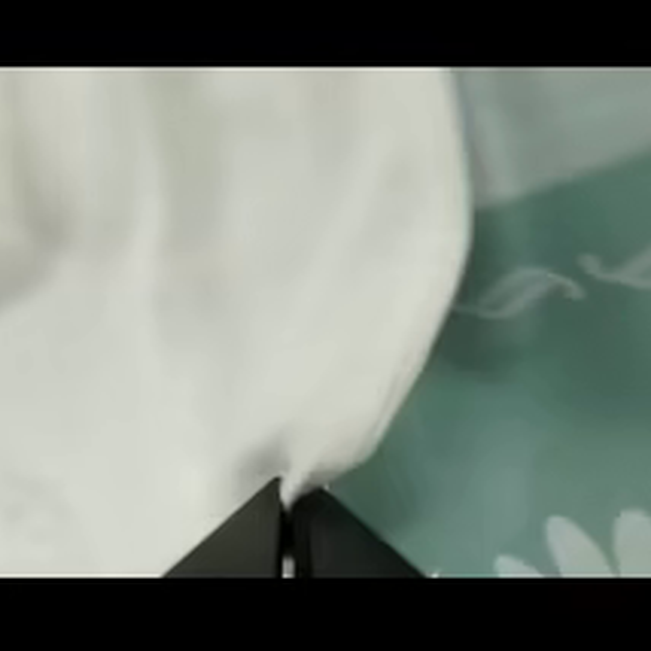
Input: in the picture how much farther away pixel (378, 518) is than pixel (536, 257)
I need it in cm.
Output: 5.8 centimeters.
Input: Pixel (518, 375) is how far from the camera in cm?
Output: 17.1 centimeters.
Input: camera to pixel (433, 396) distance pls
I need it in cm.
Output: 18.8 centimeters.
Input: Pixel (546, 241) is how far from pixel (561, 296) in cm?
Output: 1.3 centimeters.
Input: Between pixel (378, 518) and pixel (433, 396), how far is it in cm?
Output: 5.0 centimeters.
